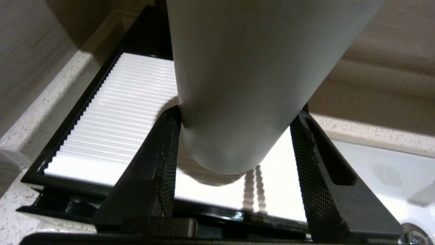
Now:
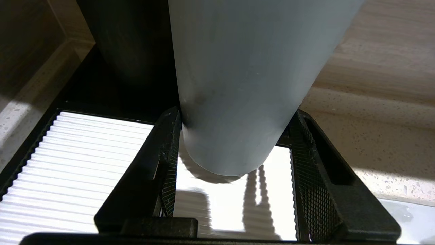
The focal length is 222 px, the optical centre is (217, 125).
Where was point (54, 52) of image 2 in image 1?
[106, 19]
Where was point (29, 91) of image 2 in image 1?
[90, 45]
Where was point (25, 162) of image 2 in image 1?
[102, 81]
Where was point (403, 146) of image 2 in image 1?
[391, 107]
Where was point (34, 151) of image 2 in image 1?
[106, 76]
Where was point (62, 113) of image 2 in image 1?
[122, 54]
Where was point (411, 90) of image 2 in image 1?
[397, 58]
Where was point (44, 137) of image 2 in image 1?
[113, 67]
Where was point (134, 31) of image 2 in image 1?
out of view
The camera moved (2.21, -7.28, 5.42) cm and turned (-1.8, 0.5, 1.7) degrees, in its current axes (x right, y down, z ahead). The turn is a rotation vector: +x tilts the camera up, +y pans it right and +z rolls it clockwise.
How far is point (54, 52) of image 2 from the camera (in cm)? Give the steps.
Same point in image 1: (106, 19)
Lens distortion: small
Corrected for the turn = (106, 19) rotated by (1.8, -0.5, -1.7) degrees = (99, 13)
Disparity in x = 99 - 54 = 45 px
Pixels from centre = 99 - 217 = -118 px
Depth = (focal length · move right - pixels from centre · move ahead) / disparity = (222 · 2.21 - (-118) · 5.42) / 45 = (490.62 - (-639.56)) / 45 = 1130.18 / 45 = 25.1 cm
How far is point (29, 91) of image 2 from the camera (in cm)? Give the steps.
Same point in image 1: (90, 45)
Lens distortion: small
Corrected for the turn = (90, 45) rotated by (1.8, -0.5, -1.7) degrees = (83, 41)
Disparity in x = 83 - 29 = 54 px
Pixels from centre = 83 - 217 = -134 px
Depth = (focal length · move right - pixels from centre · move ahead) / disparity = (222 · 2.21 - (-134) · 5.42) / 54 = (490.62 - (-726.28)) / 54 = 1216.9 / 54 = 22.5 cm
